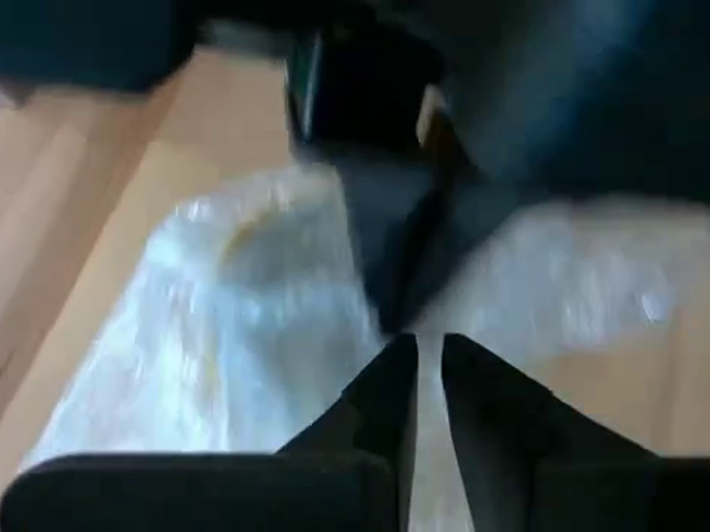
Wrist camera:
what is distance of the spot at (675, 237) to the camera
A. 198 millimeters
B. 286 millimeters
B.
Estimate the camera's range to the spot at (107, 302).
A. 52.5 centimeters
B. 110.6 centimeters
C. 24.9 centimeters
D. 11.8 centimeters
C.
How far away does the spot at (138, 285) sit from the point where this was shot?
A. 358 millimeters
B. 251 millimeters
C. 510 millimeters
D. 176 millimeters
B.
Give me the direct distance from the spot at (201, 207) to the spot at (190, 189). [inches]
0.6 inches
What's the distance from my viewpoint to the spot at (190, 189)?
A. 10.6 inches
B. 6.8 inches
A.
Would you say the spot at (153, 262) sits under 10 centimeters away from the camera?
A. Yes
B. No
B.
